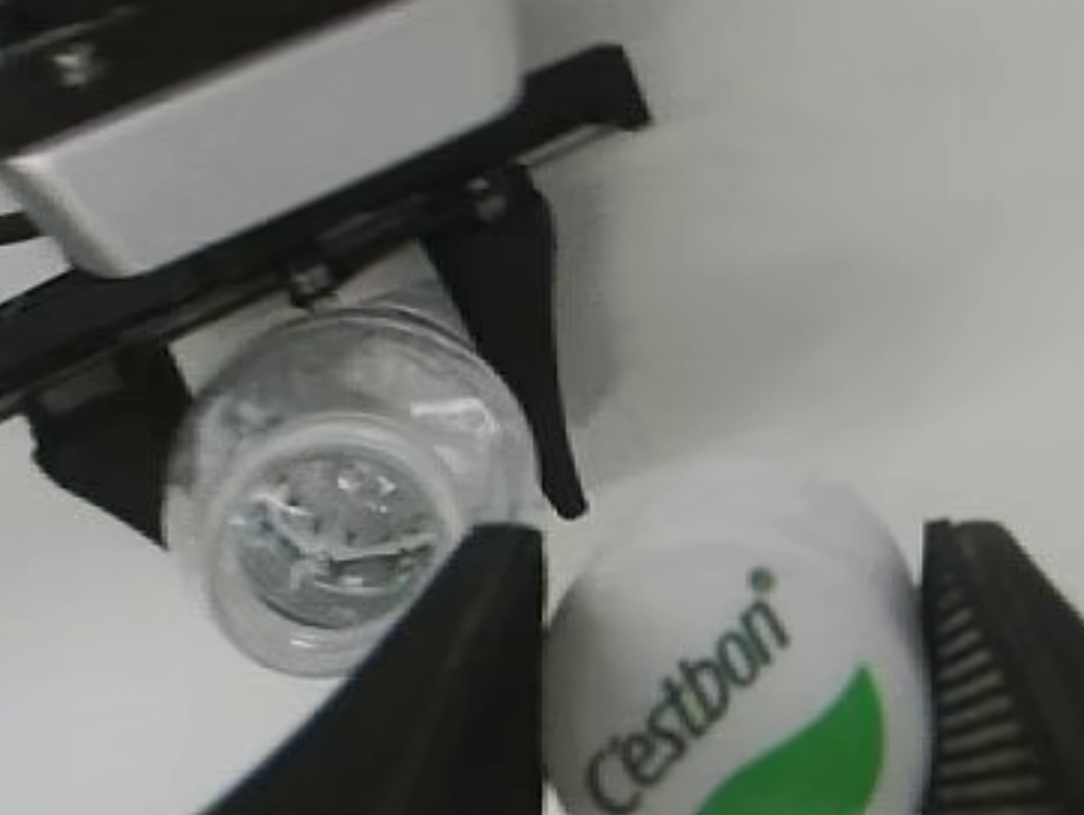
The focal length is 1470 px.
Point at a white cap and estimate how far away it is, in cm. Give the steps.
Pixel: (735, 657)
Edges: (546, 690), (926, 690)
Span in the image = 926 - 546 = 380 px
Real span ≈ 2.8 cm
Distance from the camera = focal length × real span / span in the image = 1470 × 2.8 / 380 = 10.8 cm
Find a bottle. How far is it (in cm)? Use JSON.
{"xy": [357, 438], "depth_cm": 17.9}
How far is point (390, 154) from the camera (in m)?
0.210
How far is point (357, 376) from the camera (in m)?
0.226
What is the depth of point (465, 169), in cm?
28.6
